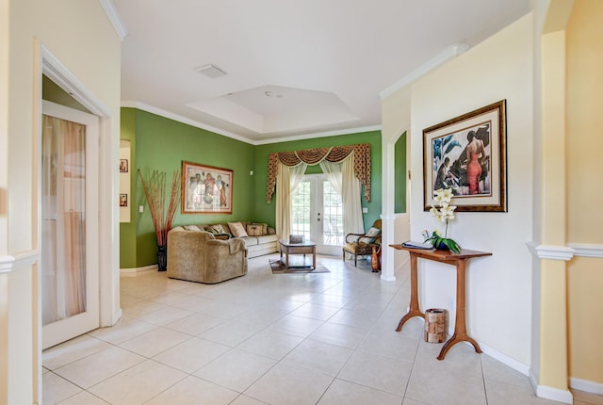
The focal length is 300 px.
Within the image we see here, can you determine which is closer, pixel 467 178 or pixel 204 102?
pixel 467 178

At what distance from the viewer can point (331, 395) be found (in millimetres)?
2039

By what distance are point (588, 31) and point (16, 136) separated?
3668mm

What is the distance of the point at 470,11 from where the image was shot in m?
2.94

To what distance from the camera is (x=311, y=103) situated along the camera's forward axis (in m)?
6.71

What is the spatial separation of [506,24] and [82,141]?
177 inches

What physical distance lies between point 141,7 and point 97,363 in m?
3.23

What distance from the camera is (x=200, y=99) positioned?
5.36 m

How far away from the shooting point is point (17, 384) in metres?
1.61

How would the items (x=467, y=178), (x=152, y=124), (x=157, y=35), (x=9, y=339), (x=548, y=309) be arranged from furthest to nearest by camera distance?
1. (x=152, y=124)
2. (x=157, y=35)
3. (x=467, y=178)
4. (x=548, y=309)
5. (x=9, y=339)

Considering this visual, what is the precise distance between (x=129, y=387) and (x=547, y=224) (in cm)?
310

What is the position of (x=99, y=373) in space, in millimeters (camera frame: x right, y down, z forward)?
(-1536, 1300, 2289)

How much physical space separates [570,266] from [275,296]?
324 cm

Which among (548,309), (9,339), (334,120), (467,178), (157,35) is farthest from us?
(334,120)

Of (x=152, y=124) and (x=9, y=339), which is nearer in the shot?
(x=9, y=339)

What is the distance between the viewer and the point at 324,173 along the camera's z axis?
766 cm

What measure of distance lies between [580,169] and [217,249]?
4.42m

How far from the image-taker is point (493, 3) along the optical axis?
2824mm

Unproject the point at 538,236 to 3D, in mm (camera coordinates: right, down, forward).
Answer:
(1680, 244, 2135)

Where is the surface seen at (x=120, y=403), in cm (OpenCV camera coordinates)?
(-116, 129, 193)

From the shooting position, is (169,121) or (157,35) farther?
(169,121)

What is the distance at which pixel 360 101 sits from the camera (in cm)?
541

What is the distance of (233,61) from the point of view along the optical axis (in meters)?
3.97
